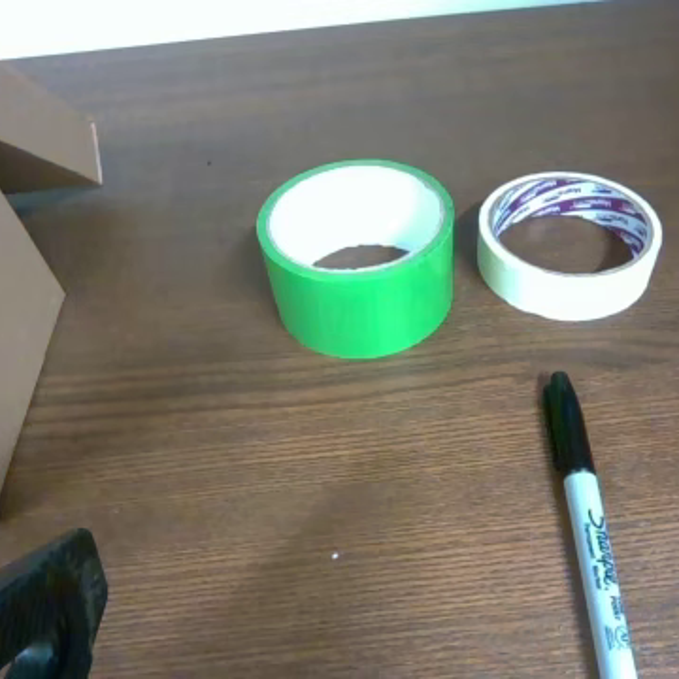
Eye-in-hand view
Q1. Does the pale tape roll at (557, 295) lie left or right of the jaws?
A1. Right

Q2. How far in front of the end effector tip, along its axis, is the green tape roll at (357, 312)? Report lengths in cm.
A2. Approximately 17.2 cm

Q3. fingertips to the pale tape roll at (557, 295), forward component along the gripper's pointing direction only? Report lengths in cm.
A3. Approximately 19.8 cm

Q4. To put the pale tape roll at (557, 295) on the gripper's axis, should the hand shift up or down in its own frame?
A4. Down

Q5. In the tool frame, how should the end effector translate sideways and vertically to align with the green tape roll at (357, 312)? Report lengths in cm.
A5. Left by 2.1 cm / down by 2.8 cm

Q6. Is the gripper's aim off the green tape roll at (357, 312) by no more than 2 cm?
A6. No

